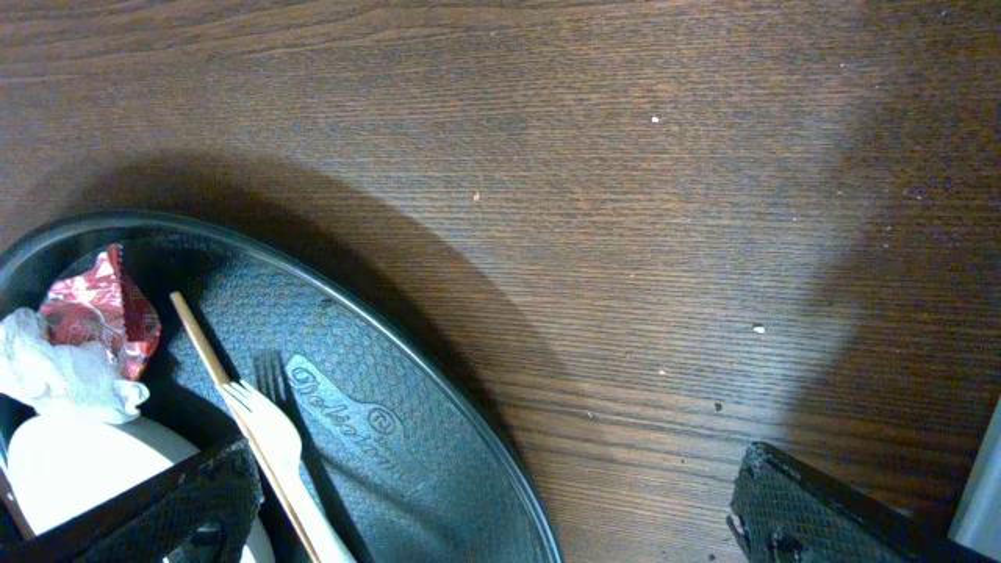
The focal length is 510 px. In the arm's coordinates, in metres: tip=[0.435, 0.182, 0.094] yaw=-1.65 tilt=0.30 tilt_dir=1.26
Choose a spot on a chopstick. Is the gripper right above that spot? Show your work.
Chopstick: pixel (190, 321)
Spot straight below the gripper: (577, 281)
Error right in the picture ~ -0.183 m
Error up in the picture ~ -0.040 m
Picture right, in the arm's axes = (cos(yaw), sin(yaw)) = (cos(-1.65), sin(-1.65)) = (-0.079, -0.997)
Picture up, in the arm's axes = (-sin(yaw), cos(yaw)) = (0.997, -0.079)
Move = error right * picture right + error up * picture up = -0.183 * (-0.079, -0.997) + (-0.040) * (0.997, -0.079) = (-0.025, 0.186) m
Goal = tip + move = (0.435, 0.182) + (-0.025, 0.186) = (0.410, 0.368) m
Distance to move = sqrt((-0.025)**2 + 0.186**2) = 0.188 m
Lined up (within 0.02 m)? 0.188 >= 0.02, so no
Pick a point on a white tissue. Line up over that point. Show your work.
White tissue: pixel (60, 377)
Spot straight below the gripper: (577, 281)
Error right in the picture ~ -0.238 m
Error up in the picture ~ -0.063 m
Picture right, in the arm's axes = (cos(yaw), sin(yaw)) = (cos(-1.65), sin(-1.65)) = (-0.079, -0.997)
Picture up, in the arm's axes = (-sin(yaw), cos(yaw)) = (0.997, -0.079)
Move = error right * picture right + error up * picture up = -0.238 * (-0.079, -0.997) + (-0.063) * (0.997, -0.079) = (-0.044, 0.242) m
Goal = tip + move = (0.435, 0.182) + (-0.044, 0.242) = (0.391, 0.424) m
Distance to move = sqrt((-0.044)**2 + 0.242**2) = 0.246 m
Lined up before moving (within 0.02 m)? 0.246 >= 0.02, so no
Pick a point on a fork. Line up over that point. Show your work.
Fork: pixel (272, 429)
Spot straight below the gripper: (577, 281)
Error right in the picture ~ -0.144 m
Error up in the picture ~ -0.092 m
Picture right, in the arm's axes = (cos(yaw), sin(yaw)) = (cos(-1.65), sin(-1.65)) = (-0.079, -0.997)
Picture up, in the arm's axes = (-sin(yaw), cos(yaw)) = (0.997, -0.079)
Move = error right * picture right + error up * picture up = -0.144 * (-0.079, -0.997) + (-0.092) * (0.997, -0.079) = (-0.080, 0.151) m
Goal = tip + move = (0.435, 0.182) + (-0.080, 0.151) = (0.355, 0.333) m
Distance to move = sqrt((-0.080)**2 + 0.151**2) = 0.171 m
Lined up before moving (within 0.02 m)? 0.171 >= 0.02, so no
